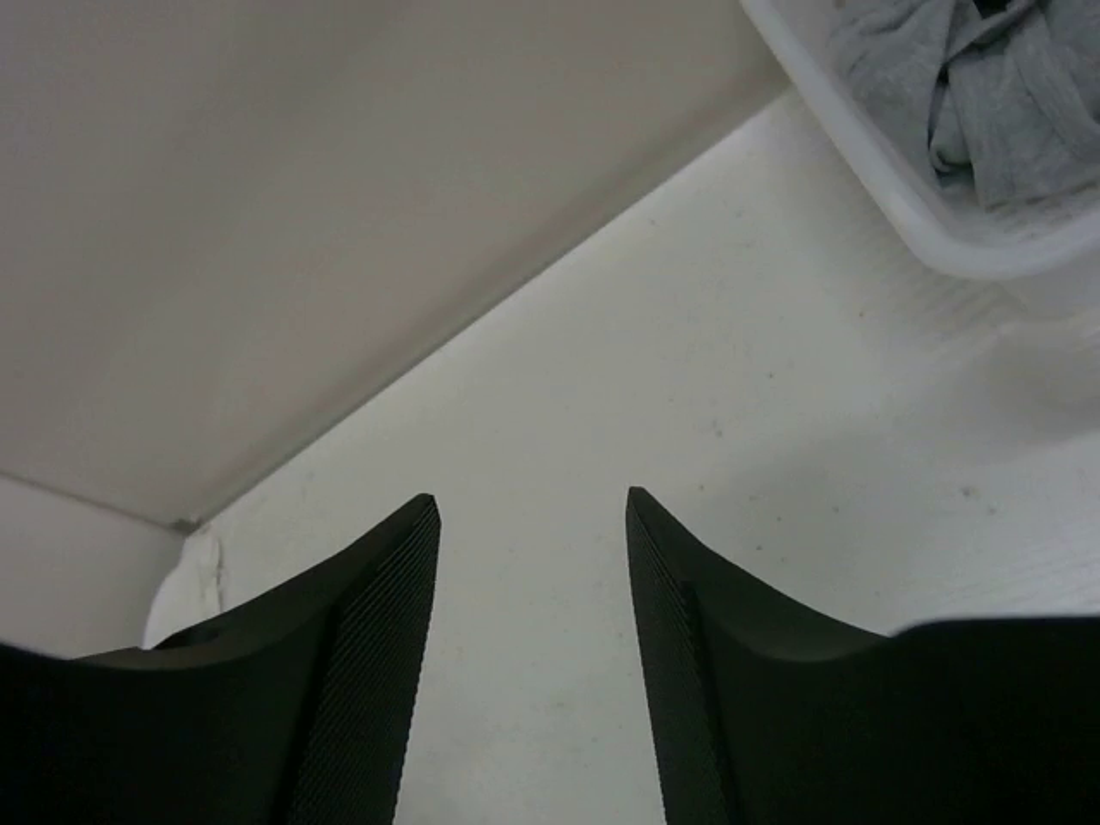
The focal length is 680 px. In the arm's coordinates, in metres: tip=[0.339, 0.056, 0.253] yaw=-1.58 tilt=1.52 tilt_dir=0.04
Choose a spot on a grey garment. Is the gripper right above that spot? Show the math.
Grey garment: at (963, 85)
Spot straight below the gripper: (897, 701)
Error right in the picture ≈ 0.131 m
Error up in the picture ≈ 0.237 m
Picture right, in the arm's axes = (cos(yaw), sin(yaw)) = (cos(-1.58), sin(-1.58)) = (-0.009, -1.000)
Picture up, in the arm's axes = (-sin(yaw), cos(yaw)) = (1.000, -0.009)
Move = error right × picture right + error up × picture up = 0.131 × (-0.009, -1.000) + 0.237 × (1.000, -0.009) = (0.236, -0.133) m
New position = tip + move = (0.339, 0.056) + (0.236, -0.133) = (0.575, -0.077) m
Distance to move = √(0.236² + (-0.133)²) = 0.271 m
Lined up (within 0.02 m)? 0.271 ≥ 0.02, so no
